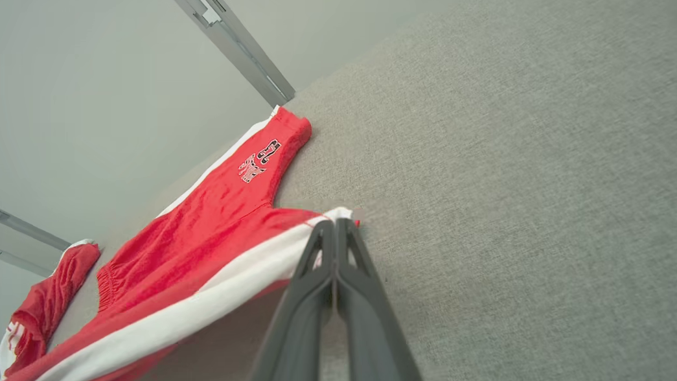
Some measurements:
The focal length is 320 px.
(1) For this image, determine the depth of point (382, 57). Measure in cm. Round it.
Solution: 37 centimeters.
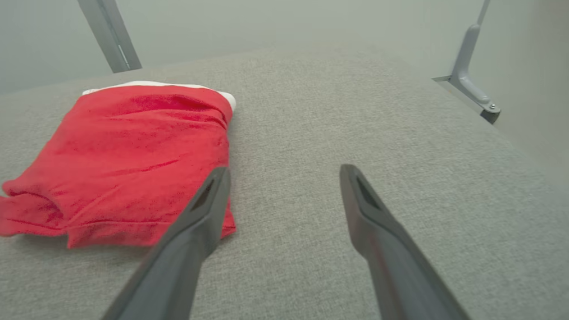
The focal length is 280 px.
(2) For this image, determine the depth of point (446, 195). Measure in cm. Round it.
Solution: 21 centimeters.
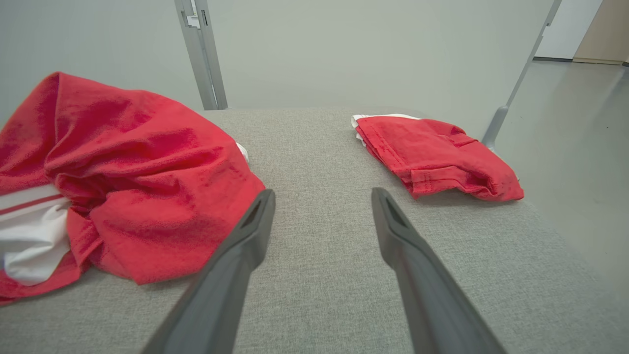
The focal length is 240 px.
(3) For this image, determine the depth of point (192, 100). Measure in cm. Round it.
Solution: 68 centimeters.
